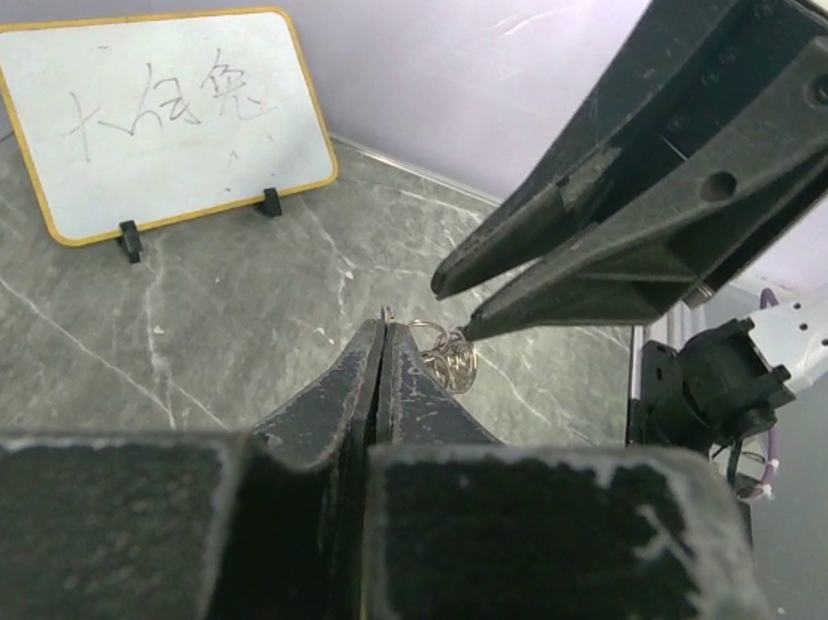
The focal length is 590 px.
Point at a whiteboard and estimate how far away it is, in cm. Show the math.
Location: (151, 122)
Edge pixels: (19, 141), (305, 71)
Size in pixels = √((305 - 19)² + (141 - 71)²) = 294 px
Real size ≈ 29.7 cm
Depth = focal length · real size / size in pixels = 590 · 29.7 / 294 = 59.6 cm
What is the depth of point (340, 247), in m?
0.65
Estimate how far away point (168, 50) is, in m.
0.60
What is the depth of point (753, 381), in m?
0.47
